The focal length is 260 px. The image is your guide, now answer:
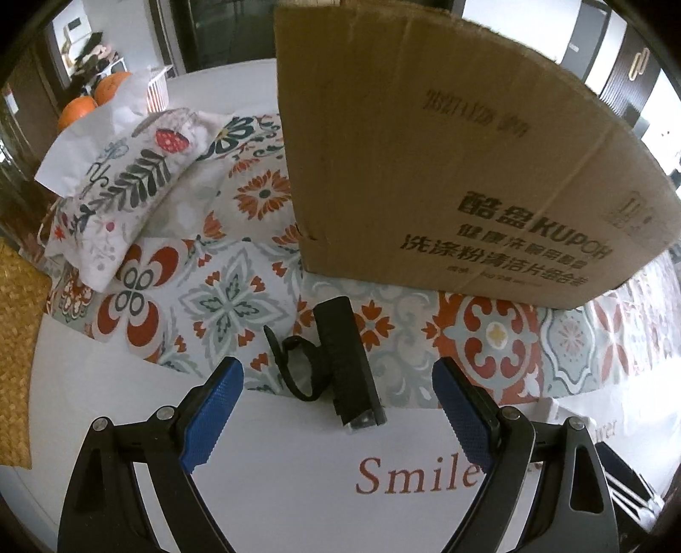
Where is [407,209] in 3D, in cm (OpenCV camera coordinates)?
(2.8, -3.2, 9.8)

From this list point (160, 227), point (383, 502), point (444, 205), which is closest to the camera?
point (444, 205)

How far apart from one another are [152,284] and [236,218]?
8.7 cm

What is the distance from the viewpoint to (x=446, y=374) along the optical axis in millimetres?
95

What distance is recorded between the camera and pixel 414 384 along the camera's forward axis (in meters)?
0.15

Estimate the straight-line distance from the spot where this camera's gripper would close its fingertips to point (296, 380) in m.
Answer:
0.03

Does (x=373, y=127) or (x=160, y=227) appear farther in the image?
(x=160, y=227)

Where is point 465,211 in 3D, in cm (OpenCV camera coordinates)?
(5.1, -3.1, 9.3)

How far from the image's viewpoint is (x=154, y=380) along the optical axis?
13.9 cm

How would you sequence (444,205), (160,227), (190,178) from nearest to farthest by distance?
(444,205), (160,227), (190,178)

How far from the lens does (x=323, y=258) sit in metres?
0.15

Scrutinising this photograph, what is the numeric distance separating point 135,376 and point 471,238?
0.740 ft

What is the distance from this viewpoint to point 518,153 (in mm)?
61

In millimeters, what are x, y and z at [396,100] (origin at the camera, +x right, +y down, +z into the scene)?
(16, -52, 57)

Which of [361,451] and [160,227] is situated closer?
[361,451]

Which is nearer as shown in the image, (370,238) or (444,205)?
(444,205)

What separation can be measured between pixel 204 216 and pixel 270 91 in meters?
0.25

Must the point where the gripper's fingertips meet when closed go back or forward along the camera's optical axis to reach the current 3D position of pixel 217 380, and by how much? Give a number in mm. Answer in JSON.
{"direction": "back", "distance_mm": 40}

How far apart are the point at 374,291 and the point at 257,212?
110mm

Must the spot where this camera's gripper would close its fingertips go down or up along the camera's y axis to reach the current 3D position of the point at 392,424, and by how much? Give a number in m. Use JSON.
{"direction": "down", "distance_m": 0.044}

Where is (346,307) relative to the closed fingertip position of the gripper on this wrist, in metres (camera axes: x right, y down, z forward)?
(0.005, -0.025, 0.005)

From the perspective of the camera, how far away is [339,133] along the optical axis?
2.79 inches

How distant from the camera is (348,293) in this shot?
0.17m

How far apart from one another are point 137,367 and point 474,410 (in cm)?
20.2

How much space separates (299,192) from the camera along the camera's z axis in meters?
0.10

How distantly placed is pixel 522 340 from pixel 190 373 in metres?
0.23

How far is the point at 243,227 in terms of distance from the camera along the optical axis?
7.37 inches
